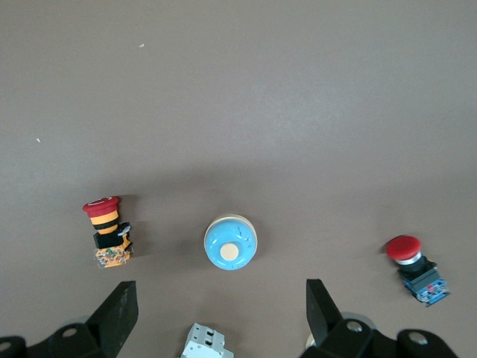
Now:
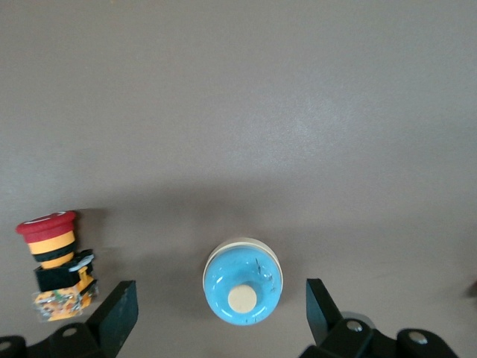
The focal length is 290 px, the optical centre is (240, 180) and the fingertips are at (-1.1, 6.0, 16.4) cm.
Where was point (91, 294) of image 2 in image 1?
[129, 252]
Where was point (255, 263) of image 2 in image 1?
[237, 230]
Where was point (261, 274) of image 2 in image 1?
[242, 237]
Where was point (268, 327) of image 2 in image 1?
[247, 271]
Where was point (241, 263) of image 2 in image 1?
[229, 230]
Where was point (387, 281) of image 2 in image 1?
[327, 243]
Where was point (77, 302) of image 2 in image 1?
[123, 255]
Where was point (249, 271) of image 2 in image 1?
[233, 235]
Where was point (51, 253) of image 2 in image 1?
[105, 224]
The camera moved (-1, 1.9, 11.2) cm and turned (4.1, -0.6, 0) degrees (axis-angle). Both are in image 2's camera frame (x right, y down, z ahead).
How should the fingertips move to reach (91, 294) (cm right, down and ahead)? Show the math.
Match in image 1: (129, 252)
Lens distortion: small
With the camera's turn undone = (129, 252) rotated by (-4.1, 0.6, 0) degrees = (130, 274)
Disparity in x = 130 - 91 = 39 px
Pixels from centre = 130 - 240 = -110 px
Depth = (focal length × move right - pixels from centre × move ahead) / disparity = (290 × (-1) - (-110) × 11.2) / 39 = (-290 - (-1232)) / 39 = 942 / 39 = 24.2 cm
Right of the camera ≈ -12.6 cm
Down from the camera ≈ 9.6 cm
From the fingertips = (right, down, depth) - fingertips = (-12.6, 9.6, 24.2) - (-1.1, 6.0, 16.4) = (-11.5, 3.6, 7.8) cm
Between the fingers? no
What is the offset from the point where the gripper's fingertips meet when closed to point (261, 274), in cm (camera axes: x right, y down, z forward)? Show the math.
Match in image 1: (242, 237)
Lens distortion: small
With the camera's turn undone = (242, 237) rotated by (-4.1, 0.6, 0) degrees = (245, 259)
Disparity in x = 245 - 261 = -16 px
Pixels from centre = 245 - 240 = 5 px
Depth = (focal length × move right - pixels from centre × move ahead) / disparity = (290 × (-1) - 5 × 11.2) / (-16) = (-290 - 56) / (-16) = -346 / (-16) = 21.6 cm
Right of the camera = (x - centre x) × depth / focal length = (261 - 240) × 21.6 / 290 = 1.6 cm
Down from the camera = (y - centre y) × depth / focal length = (274 - 180) × 21.6 / 290 = 7.0 cm
From the fingertips = (right, down, depth) - fingertips = (1.6, 7.0, 21.6) - (-1.1, 6.0, 16.4) = (2.7, 1.0, 5.2) cm
Between the fingers? no
